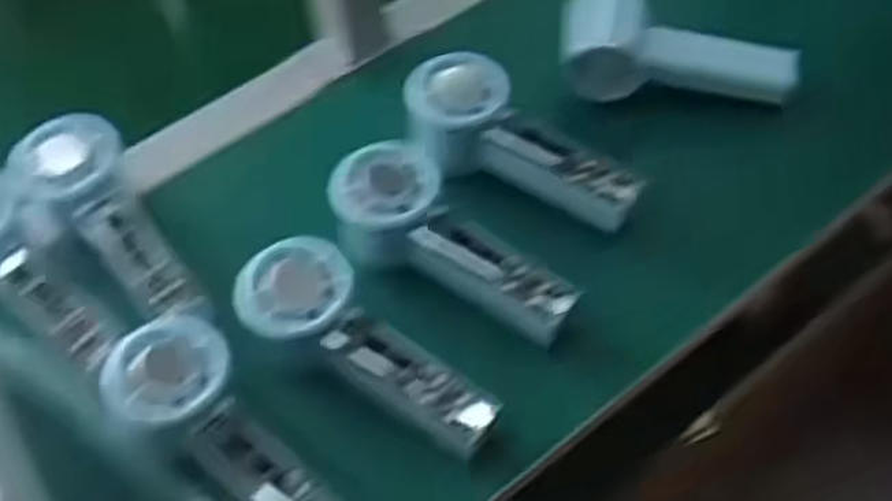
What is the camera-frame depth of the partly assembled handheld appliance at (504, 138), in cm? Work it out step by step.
Edges: (413, 70), (616, 231)
True span parallel to the image plane ≈ 15.8 cm
Span in the image = sqrt((616 - 413)^2 + (231 - 70)^2) = 259 px
Focal length ≈ 930 px
Depth = focal length * true span / span in the image = 930 * 15.8 / 259 = 56.7 cm
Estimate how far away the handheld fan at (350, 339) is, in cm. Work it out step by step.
Edges: (249, 261), (499, 414)
True span parallel to the image plane ≈ 15.7 cm
Span in the image = sqrt((499 - 249)^2 + (414 - 261)^2) = 293 px
Depth = focal length * true span / span in the image = 930 * 15.7 / 293 = 49.8 cm
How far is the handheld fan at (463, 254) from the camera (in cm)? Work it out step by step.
Edges: (342, 161), (549, 346)
True span parallel to the image plane ≈ 15.5 cm
Span in the image = sqrt((549 - 342)^2 + (346 - 161)^2) = 278 px
Depth = focal length * true span / span in the image = 930 * 15.5 / 278 = 51.9 cm
